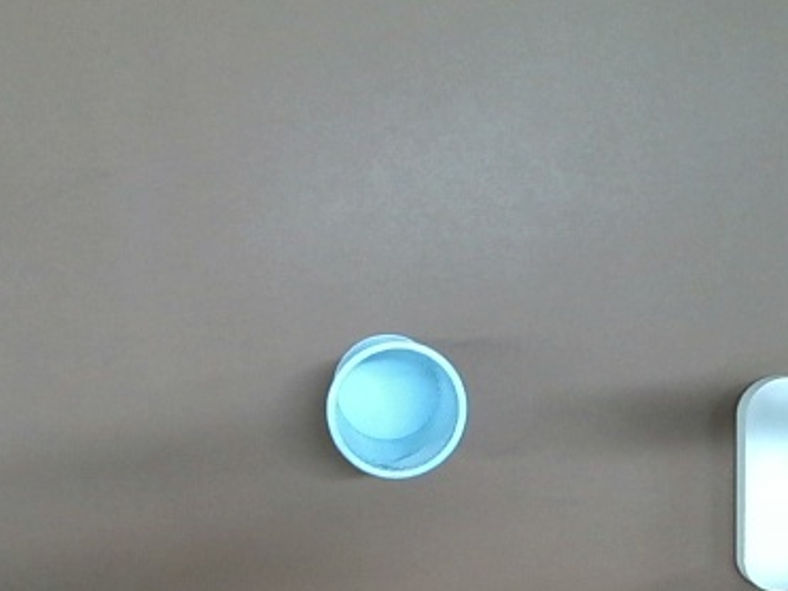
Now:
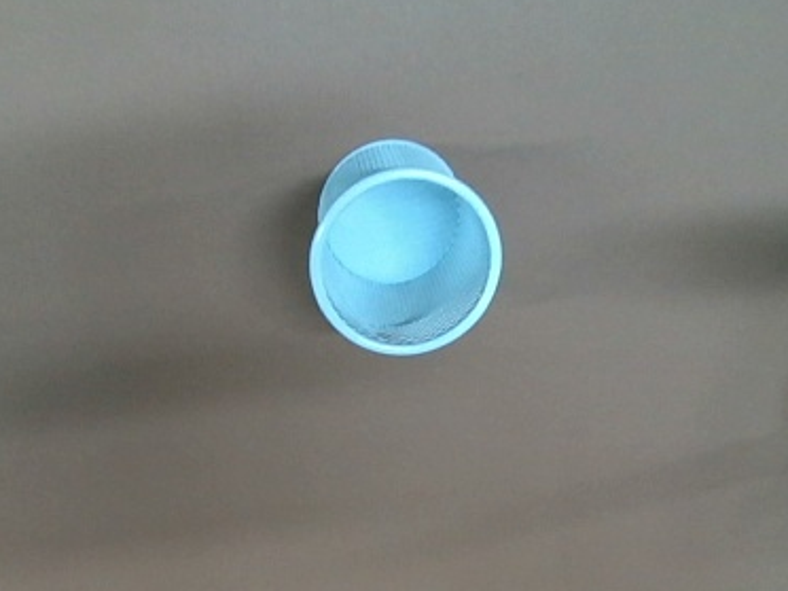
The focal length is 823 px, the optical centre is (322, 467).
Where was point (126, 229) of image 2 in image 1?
[187, 398]
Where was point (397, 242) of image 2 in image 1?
[392, 408]
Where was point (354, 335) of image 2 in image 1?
[359, 462]
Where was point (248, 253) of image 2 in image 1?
[279, 416]
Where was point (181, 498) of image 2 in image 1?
out of view
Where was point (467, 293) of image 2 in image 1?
[443, 434]
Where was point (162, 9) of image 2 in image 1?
[224, 247]
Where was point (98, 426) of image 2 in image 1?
[151, 556]
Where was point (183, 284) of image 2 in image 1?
[227, 440]
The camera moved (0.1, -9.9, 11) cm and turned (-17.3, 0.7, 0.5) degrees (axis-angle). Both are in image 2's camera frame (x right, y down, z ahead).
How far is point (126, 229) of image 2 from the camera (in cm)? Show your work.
Same point in image 1: (187, 398)
Lens distortion: small
With the camera's turn undone = (187, 398) rotated by (17.3, -0.7, -0.5) degrees = (164, 134)
Shift in y = 134 - 229 = -95 px
Pixels from centre = 134 - 467 = -333 px
Depth = (focal length · move down - pixels from centre · move ahead) / shift = (823 · (-9.9) - (-333) · 11) / (-95) = (-8147.7 - (-3663)) / (-95) = -4484.7 / (-95) = 47.2 cm
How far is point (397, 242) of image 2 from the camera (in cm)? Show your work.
Same point in image 1: (392, 408)
Lens distortion: small
With the camera's turn undone = (392, 408) rotated by (17.3, -0.7, -0.5) degrees = (385, 144)
Shift in y = 144 - 242 = -98 px
Pixels from centre = 144 - 467 = -323 px
Depth = (focal length · move down - pixels from centre · move ahead) / shift = (823 · (-9.9) - (-323) · 11) / (-98) = (-8147.7 - (-3553)) / (-98) = -4594.7 / (-98) = 46.9 cm
